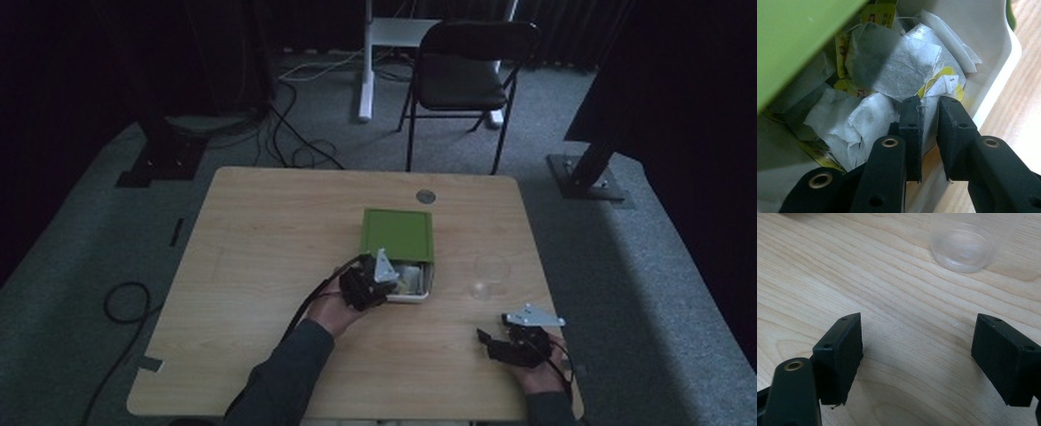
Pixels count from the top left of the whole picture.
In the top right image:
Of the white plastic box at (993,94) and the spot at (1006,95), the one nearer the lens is the white plastic box at (993,94).
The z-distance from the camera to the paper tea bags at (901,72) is 11 cm.
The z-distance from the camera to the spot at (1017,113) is 16 cm.
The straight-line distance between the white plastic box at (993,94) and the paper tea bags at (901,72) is 5 cm.
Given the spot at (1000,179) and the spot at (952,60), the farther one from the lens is the spot at (952,60).
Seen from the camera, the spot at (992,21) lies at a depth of 11 cm.
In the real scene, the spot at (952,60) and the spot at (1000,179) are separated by 9 cm, point to point.
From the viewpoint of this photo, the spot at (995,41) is 12 cm away.
